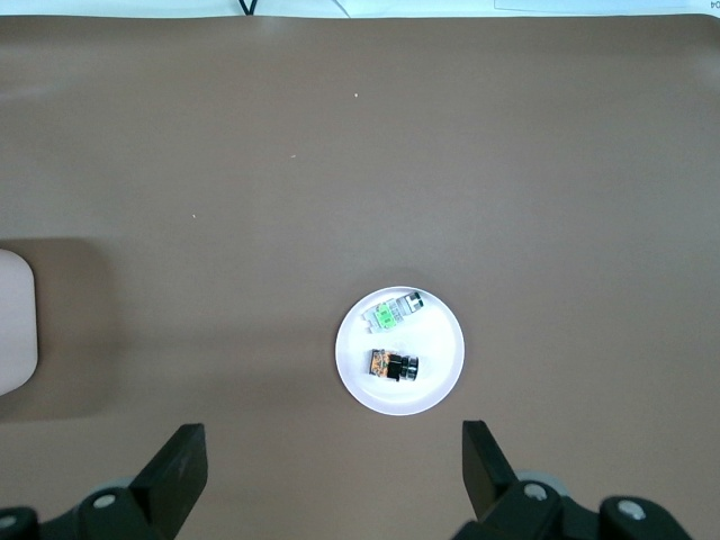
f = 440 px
Q: How far away does the spot at pixel column 155, row 262 sit from the point where this was shot? Measure in cm. Use a full sentence.
A: Measured from the camera, the spot at pixel column 155, row 262 is 62.3 centimetres away.
Q: Find out if the spot at pixel column 593, row 105 is farther than 160 centimetres from the camera
A: No.
Q: Find the depth of the spot at pixel column 404, row 187. Measure in cm. Use a full sentence.
A: The distance between the lens and the spot at pixel column 404, row 187 is 63.7 centimetres.
Q: Where along the depth axis is the spot at pixel column 345, row 284, counting from the camera? Measure in cm. Use a full sentence.
A: The spot at pixel column 345, row 284 appears at a camera distance of 63.4 centimetres.
Q: From this vantage point, how far off is the spot at pixel column 106, row 43? Measure in cm. Use a full sentence.
A: The scene depth at the spot at pixel column 106, row 43 is 62.1 centimetres.
Q: How far is the spot at pixel column 404, row 187 to the spot at pixel column 106, row 43? Measure in cm. Use a full sentence.
A: Between the spot at pixel column 404, row 187 and the spot at pixel column 106, row 43, the distance is 47.7 centimetres.
Q: How far away does the spot at pixel column 81, row 98 sit from the point where this was shot? Measure in cm. Use a full sentence.
A: The picture puts the spot at pixel column 81, row 98 at a depth of 61.9 centimetres.
Q: If I drew a straight line from the spot at pixel column 155, row 262 to the spot at pixel column 81, row 98, how long would it be? Measure in cm. Use a full sentence.
A: The direct distance between the spot at pixel column 155, row 262 and the spot at pixel column 81, row 98 works out to 25.9 centimetres.
